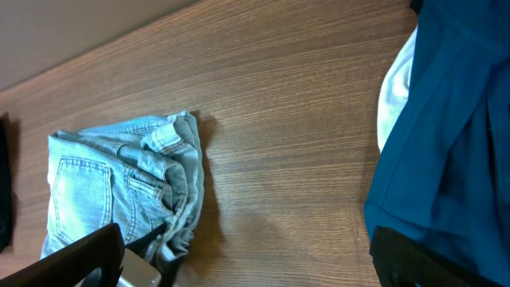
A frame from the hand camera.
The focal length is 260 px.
**Question:** From the fingertips, how far forward (along the gripper axis) is the denim at x=126, y=171?
**Answer:** About 19.2 centimeters

**Question:** Work out how far left or right the denim at x=126, y=171 is from the claw.
**Answer:** Left 15.2 centimeters

